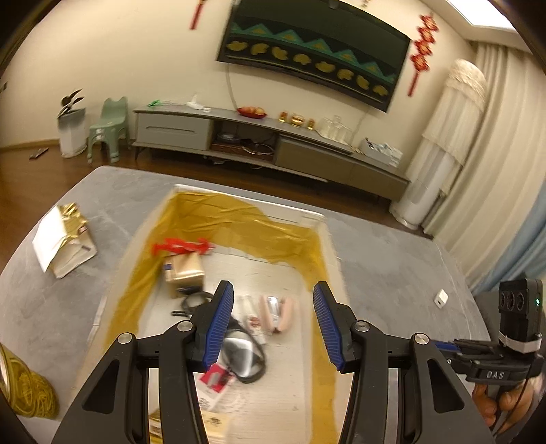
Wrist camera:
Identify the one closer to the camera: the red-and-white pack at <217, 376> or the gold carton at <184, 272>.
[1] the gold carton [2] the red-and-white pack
[2] the red-and-white pack

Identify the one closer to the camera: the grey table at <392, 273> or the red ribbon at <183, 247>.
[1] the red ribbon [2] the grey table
[1] the red ribbon

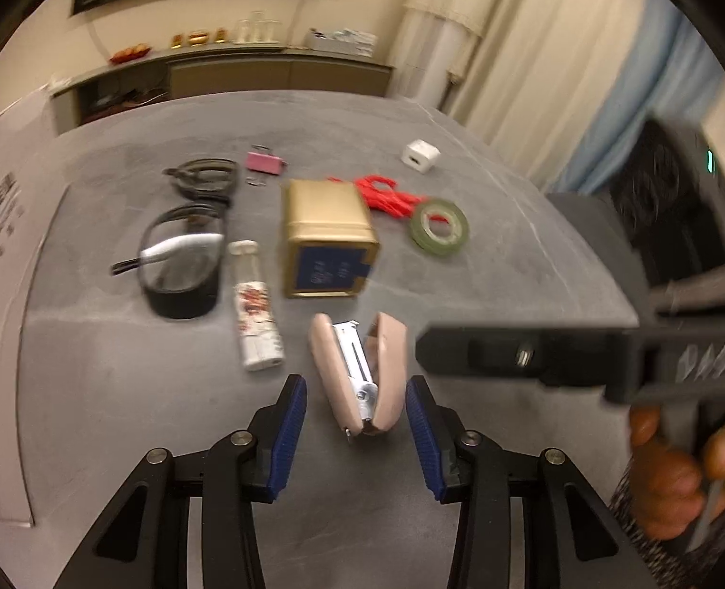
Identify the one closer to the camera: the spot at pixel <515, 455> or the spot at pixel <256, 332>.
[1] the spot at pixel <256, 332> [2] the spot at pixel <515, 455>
[2] the spot at pixel <515, 455>

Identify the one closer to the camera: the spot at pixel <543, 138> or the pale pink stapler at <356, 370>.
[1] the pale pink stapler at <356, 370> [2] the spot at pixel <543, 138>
[1] the pale pink stapler at <356, 370>

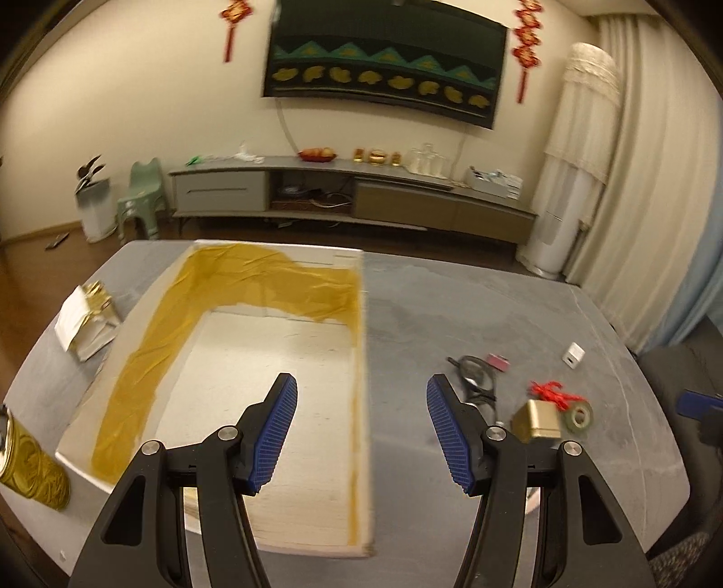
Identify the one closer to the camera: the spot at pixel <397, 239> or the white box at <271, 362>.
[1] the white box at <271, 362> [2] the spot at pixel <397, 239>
[1] the white box at <271, 362>

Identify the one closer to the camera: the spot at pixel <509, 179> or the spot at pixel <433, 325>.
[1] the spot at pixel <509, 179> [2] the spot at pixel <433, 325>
[2] the spot at pixel <433, 325>

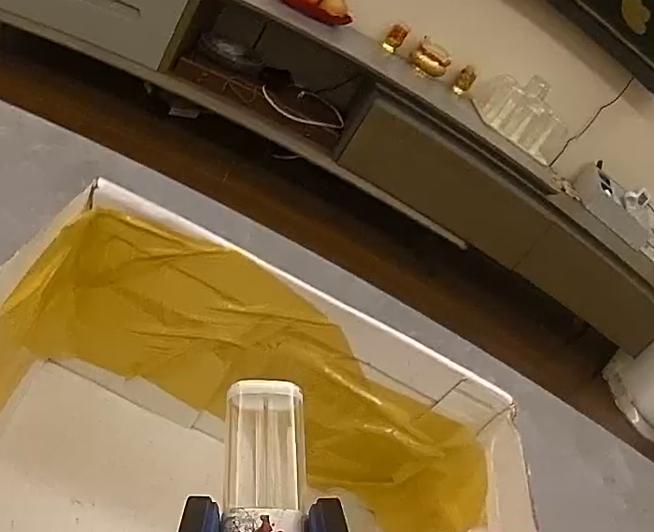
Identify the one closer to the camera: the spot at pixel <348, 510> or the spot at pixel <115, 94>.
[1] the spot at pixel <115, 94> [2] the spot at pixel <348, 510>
[2] the spot at pixel <348, 510>

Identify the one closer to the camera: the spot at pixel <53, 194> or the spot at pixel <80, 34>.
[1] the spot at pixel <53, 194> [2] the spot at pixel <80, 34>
[1] the spot at pixel <53, 194>

